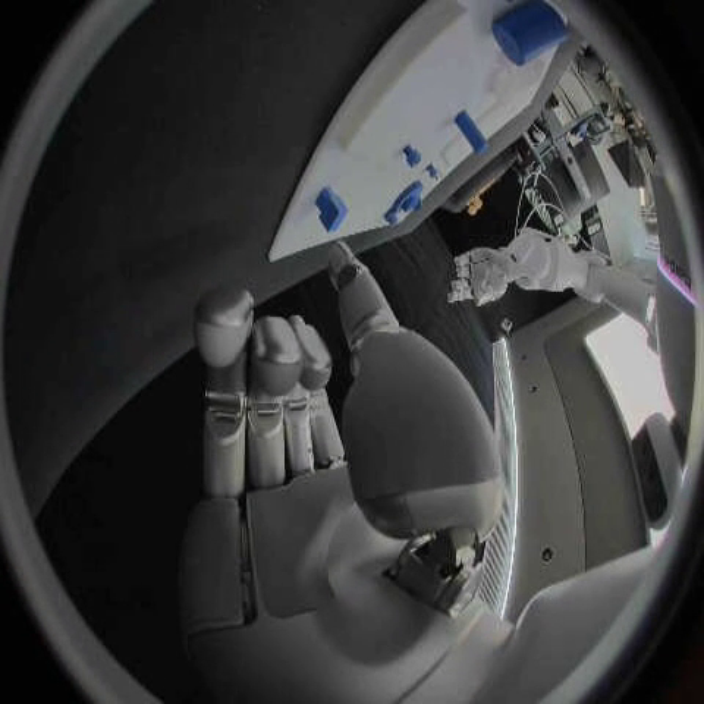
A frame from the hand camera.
### Say which is nearer to the lens: the spot at (470, 277) or the spot at (493, 313).
The spot at (470, 277)

### Can you measure the spot at (470, 277) to the spot at (493, 313)? Use meters. No need to be exact.
2.9 m

### How far do you reckon the spot at (522, 367) is from the spot at (505, 343)? Use meters. No need to be exact.
0.6 m

### Does the spot at (209, 263) or the spot at (455, 352) sit farther from the camera?
The spot at (455, 352)

